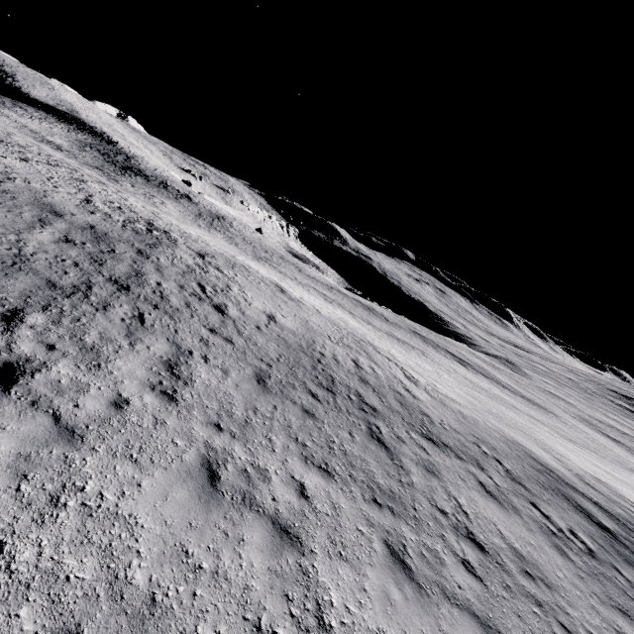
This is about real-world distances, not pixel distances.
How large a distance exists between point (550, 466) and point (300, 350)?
538 inches

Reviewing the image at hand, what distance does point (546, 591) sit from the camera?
734 centimetres

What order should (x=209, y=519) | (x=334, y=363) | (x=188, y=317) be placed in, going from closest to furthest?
(x=209, y=519) → (x=188, y=317) → (x=334, y=363)

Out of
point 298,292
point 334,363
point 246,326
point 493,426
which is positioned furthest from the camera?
point 298,292

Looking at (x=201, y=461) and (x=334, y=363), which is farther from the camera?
(x=334, y=363)

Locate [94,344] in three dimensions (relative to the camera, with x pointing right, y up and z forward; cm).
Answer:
(-550, -67, 784)

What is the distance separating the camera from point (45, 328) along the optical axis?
24.7 ft

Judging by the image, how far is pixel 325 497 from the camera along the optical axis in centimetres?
682

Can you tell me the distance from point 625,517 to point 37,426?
21.0 m

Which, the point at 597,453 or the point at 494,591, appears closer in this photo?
the point at 494,591

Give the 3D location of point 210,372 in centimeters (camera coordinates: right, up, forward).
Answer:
(-304, -160, 906)

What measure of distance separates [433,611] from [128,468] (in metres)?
5.83

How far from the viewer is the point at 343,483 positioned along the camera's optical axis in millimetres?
7500

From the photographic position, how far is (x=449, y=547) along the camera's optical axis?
7207mm

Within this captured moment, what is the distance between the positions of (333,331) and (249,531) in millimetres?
15119

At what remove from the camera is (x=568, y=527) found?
34.8ft

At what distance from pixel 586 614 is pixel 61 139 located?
90.5 m

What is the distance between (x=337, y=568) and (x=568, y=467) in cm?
1786

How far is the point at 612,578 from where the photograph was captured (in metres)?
9.09

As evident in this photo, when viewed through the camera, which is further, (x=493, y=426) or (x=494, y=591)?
(x=493, y=426)

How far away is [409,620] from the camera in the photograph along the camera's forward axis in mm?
5191

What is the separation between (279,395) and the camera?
9695mm

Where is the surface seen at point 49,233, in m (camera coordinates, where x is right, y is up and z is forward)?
(-10.38, 3.24, 12.28)
